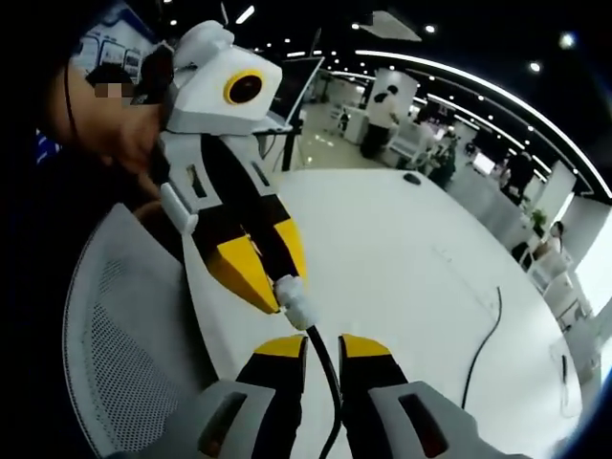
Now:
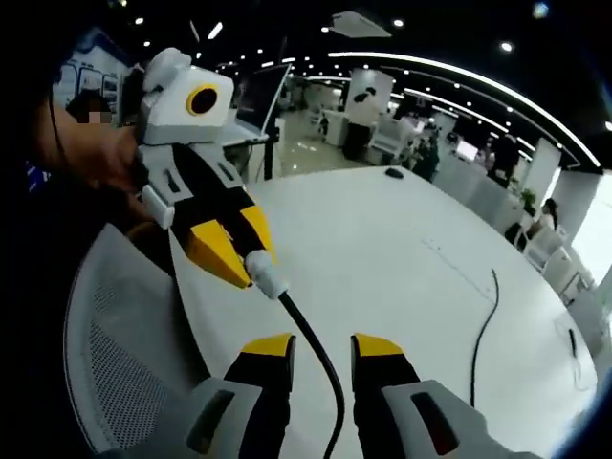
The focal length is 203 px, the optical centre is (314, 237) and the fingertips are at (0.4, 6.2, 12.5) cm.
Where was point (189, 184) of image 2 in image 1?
[218, 187]
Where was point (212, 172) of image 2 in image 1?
[245, 174]
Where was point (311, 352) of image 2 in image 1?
[316, 356]
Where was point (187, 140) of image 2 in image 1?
[219, 131]
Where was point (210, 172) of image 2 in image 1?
[243, 173]
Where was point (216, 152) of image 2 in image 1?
[251, 149]
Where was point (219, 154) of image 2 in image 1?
[254, 151]
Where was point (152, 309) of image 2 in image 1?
[158, 294]
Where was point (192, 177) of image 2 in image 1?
[222, 178]
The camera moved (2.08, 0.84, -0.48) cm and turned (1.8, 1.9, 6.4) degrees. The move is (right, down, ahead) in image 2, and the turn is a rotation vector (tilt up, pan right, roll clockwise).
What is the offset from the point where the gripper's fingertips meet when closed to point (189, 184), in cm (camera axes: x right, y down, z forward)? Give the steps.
Match in image 1: (218, 187)
Lens distortion: too large to triangulate
Depth by eye ≈ 13.8 cm
Right of the camera ≈ -10.2 cm
Down from the camera ≈ -4.4 cm
Offset = (right, down, depth) − fingertips = (-10.2, -4.4, 13.8) − (0.4, 6.2, 12.5) = (-10.6, -10.6, 1.3) cm
Is that point where the fingertips would close? no
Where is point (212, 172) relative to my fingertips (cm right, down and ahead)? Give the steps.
Match in image 1: (245, 174)
Lens distortion: too large to triangulate
Depth by eye ≈ 14.3 cm
Right of the camera ≈ -8.2 cm
Down from the camera ≈ -5.3 cm
Offset = (right, down, depth) − fingertips = (-8.2, -5.3, 14.3) − (0.4, 6.2, 12.5) = (-8.6, -11.5, 1.8) cm
Is that point where the fingertips would close? no
